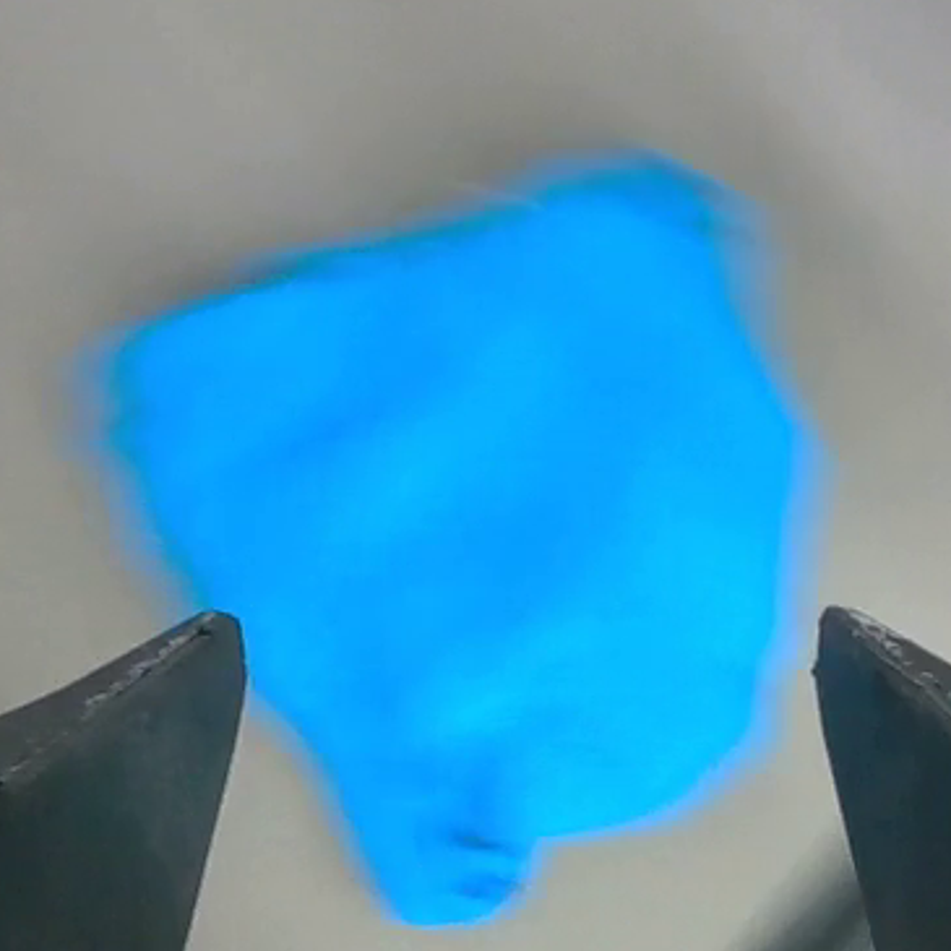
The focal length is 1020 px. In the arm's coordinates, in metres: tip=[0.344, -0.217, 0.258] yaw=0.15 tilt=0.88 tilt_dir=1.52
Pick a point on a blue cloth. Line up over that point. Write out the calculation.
Blue cloth: pixel (485, 465)
Going straight down, the gripper lands at: (387, 548)
Error right in the picture ≈ 0.035 m
Error up in the picture ≈ 0.031 m
Picture right, in the arm's axes = (cos(yaw), sin(yaw)) = (cos(0.15), sin(0.15)) = (0.989, 0.149)
Picture up, in the arm's axes = (-sin(yaw), cos(yaw)) = (-0.149, 0.989)
Move = error right · picture right + error up · picture up = 0.035 · (0.989, 0.149) + 0.031 · (-0.149, 0.989) = (0.030, 0.036) m
New position = tip + move = (0.344, -0.217) + (0.030, 0.036) = (0.374, -0.181) m
Distance to move = √(0.030² + 0.036²) = 0.047 m
Lined up already (within 0.02 m)? 0.047 ≥ 0.02, so no
